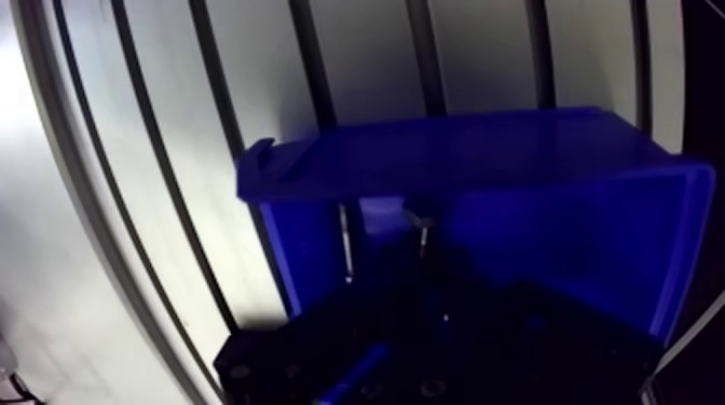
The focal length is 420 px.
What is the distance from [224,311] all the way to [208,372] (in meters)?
0.085

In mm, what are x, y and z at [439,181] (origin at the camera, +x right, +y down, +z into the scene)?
(26, -7, 114)

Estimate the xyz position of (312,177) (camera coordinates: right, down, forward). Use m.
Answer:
(-0.011, -0.010, 0.133)

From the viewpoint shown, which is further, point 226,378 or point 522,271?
point 522,271

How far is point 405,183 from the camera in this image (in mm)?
117

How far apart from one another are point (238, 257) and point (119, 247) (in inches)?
3.91

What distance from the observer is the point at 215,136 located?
0.203 m

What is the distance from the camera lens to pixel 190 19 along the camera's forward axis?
176 millimetres

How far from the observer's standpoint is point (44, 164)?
222 millimetres

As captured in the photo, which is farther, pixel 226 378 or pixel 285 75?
pixel 285 75

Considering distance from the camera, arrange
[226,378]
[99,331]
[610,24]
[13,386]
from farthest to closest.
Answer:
1. [13,386]
2. [99,331]
3. [610,24]
4. [226,378]

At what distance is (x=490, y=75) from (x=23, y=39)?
0.886 feet

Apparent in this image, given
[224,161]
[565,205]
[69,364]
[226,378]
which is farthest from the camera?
[69,364]

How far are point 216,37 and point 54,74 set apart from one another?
0.418ft

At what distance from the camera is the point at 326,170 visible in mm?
137

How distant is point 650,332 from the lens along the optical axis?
12.3 cm

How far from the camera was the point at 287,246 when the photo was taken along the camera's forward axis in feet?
0.607

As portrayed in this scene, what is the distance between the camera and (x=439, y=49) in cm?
16.3

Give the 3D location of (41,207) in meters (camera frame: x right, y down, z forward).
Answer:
(-0.223, 0.000, 0.242)

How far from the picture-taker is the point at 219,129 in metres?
0.201

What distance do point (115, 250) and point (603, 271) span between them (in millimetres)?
304

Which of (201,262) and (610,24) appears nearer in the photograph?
(610,24)

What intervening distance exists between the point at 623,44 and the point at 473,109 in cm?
7.8
